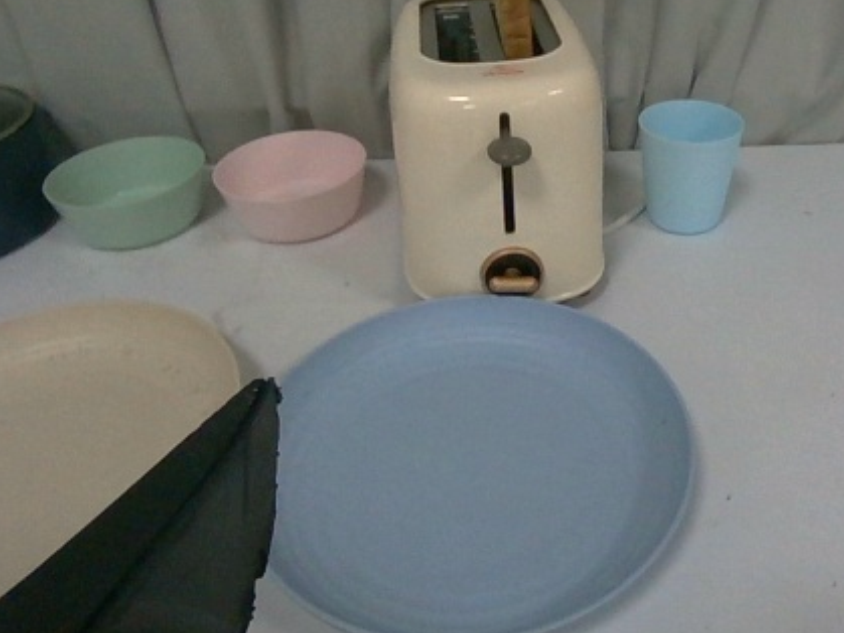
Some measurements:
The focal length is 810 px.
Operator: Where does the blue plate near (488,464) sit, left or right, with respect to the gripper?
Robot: left
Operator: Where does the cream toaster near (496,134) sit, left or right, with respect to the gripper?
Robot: left
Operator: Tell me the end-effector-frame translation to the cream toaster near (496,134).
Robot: 1.6 cm left, then 12.7 cm down, then 34.3 cm forward
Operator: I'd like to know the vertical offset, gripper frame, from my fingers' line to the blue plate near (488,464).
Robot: 26.0 cm down
